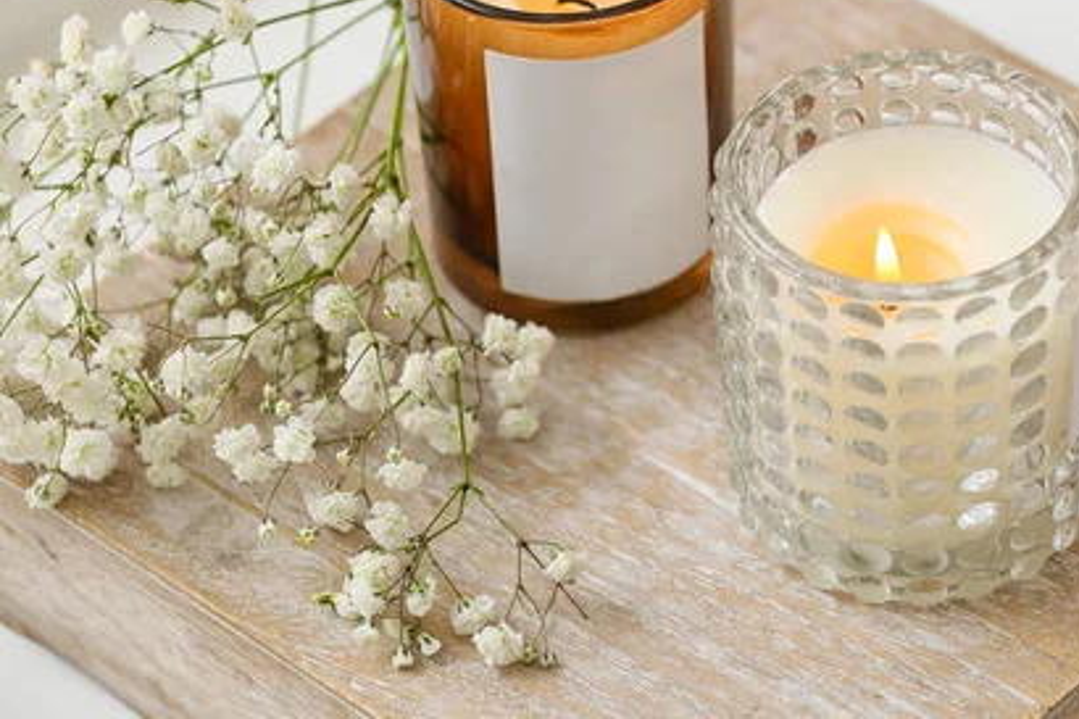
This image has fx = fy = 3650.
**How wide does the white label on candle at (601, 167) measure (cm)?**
About 4.8 centimeters, judging by the image.

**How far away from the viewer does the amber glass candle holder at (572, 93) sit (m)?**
Somewhere near 0.763 meters.

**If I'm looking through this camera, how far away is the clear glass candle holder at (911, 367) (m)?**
Around 0.711 meters.

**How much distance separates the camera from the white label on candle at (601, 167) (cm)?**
Roughly 77.6 centimeters from the viewpoint.

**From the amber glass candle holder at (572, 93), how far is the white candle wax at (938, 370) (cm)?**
Approximately 10.6 centimeters.

